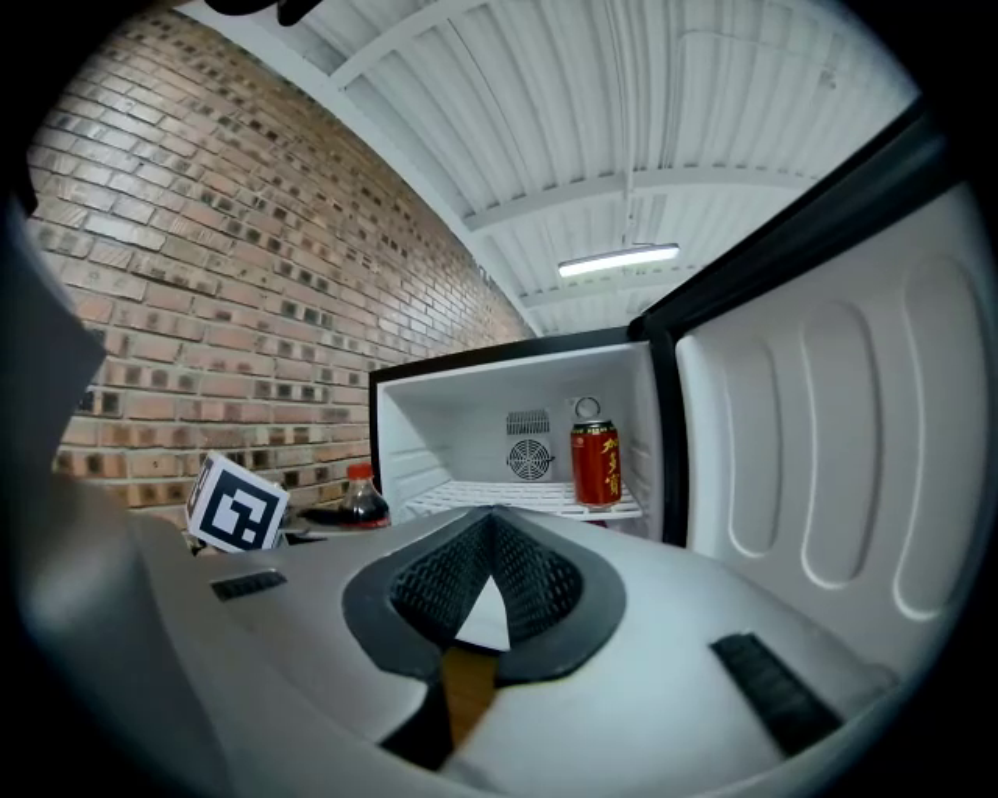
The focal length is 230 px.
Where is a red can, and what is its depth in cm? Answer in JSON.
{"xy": [594, 438], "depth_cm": 28.5}
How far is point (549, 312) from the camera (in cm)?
332.7
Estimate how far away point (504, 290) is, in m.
2.28
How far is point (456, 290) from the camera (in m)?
1.40
